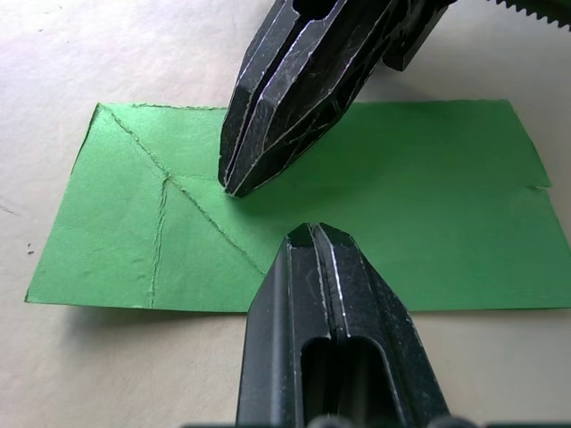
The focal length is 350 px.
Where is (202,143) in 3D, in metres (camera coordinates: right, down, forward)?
(-0.028, -0.023, 0.117)

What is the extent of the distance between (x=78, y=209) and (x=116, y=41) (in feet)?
0.264

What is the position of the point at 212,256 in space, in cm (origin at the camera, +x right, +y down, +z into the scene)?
(-2.0, 1.2, 9.8)

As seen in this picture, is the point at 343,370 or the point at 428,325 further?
the point at 428,325

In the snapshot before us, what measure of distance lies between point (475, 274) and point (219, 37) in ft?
0.423

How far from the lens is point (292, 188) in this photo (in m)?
0.108

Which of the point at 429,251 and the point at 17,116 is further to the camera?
the point at 17,116

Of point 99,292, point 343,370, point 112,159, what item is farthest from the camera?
point 112,159

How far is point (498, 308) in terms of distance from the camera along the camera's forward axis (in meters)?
0.094

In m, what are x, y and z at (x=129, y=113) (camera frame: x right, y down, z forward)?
(-0.055, -0.035, 0.124)

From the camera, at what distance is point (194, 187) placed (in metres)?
0.106

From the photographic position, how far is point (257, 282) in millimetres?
95

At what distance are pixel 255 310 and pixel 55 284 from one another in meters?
0.059

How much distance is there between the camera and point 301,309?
0.203 ft

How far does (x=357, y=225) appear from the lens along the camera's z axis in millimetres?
103

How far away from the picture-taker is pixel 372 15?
9.1 centimetres

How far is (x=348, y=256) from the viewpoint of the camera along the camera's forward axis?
0.072 metres

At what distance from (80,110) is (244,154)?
0.069 m

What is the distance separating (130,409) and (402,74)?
0.137 metres

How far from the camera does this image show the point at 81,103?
12.6cm

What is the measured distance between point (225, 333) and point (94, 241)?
0.144 ft

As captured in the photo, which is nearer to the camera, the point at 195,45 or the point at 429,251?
the point at 429,251

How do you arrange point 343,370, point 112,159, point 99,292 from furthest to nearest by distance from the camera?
point 112,159 > point 99,292 > point 343,370
